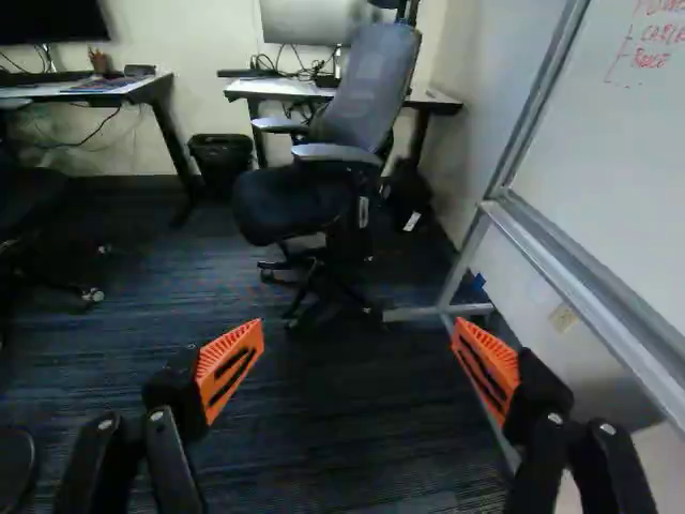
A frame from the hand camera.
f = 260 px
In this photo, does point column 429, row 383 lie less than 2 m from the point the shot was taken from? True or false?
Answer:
True.
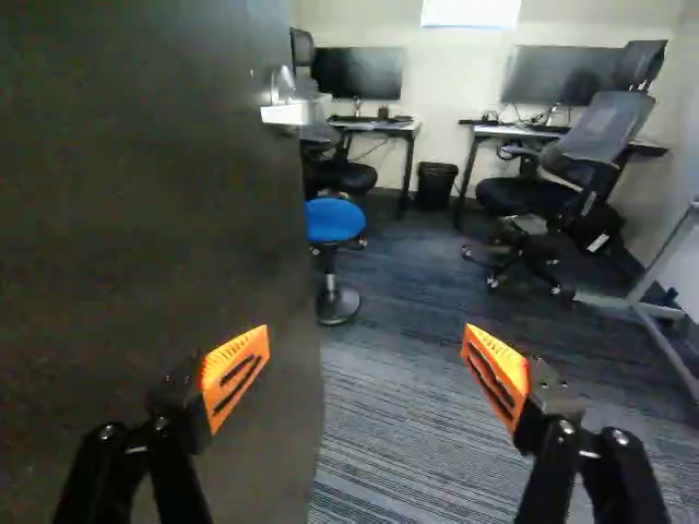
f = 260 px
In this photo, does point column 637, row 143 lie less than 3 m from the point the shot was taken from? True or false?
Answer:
True.
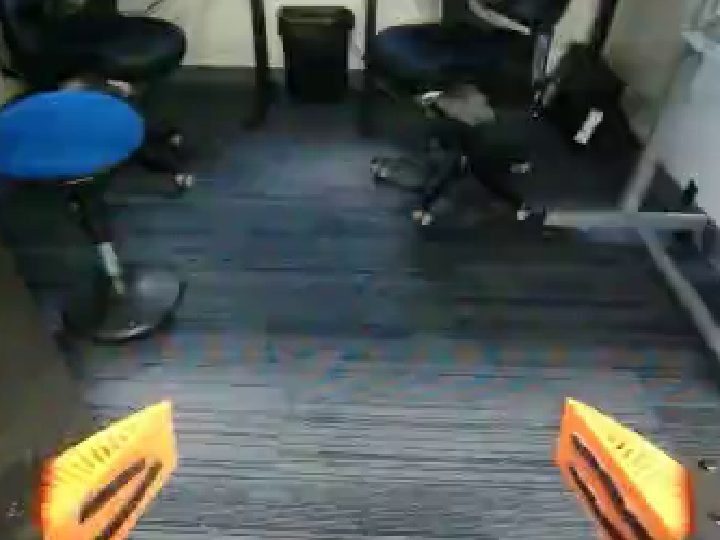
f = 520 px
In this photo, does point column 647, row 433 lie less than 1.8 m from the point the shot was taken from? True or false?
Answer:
True.
